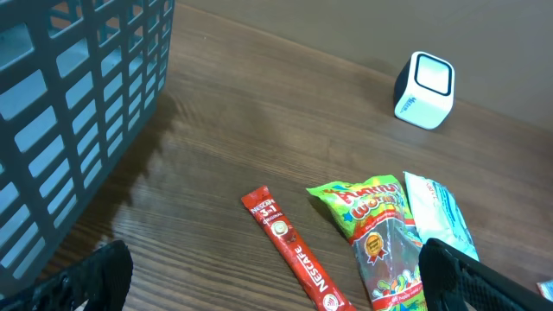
**Question:** If someone said the pale blue packet seen at (441, 224) is farther from the camera than the small white barcode scanner seen at (425, 82), would they be wrong or right?
**Answer:** wrong

**Question:** If the pale blue packet seen at (441, 224) were put where the small white barcode scanner seen at (425, 82) is and the small white barcode scanner seen at (425, 82) where the pale blue packet seen at (441, 224) is, would the small white barcode scanner seen at (425, 82) be moving toward the camera?
**Answer:** yes

**Question:** If an object sitting exactly at the photo's centre swapped places with the pale blue packet seen at (441, 224), which way would the pale blue packet seen at (441, 224) move, right or left?
**Answer:** left

